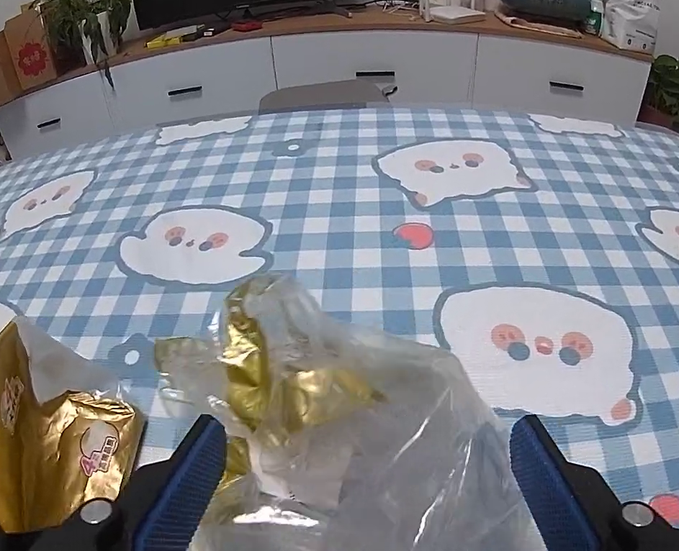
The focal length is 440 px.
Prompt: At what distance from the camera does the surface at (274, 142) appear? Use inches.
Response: Somewhere near 13.5 in.

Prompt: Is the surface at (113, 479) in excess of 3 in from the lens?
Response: yes

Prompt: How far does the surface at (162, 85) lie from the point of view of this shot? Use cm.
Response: 120.3 cm.

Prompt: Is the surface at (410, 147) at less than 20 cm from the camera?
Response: no

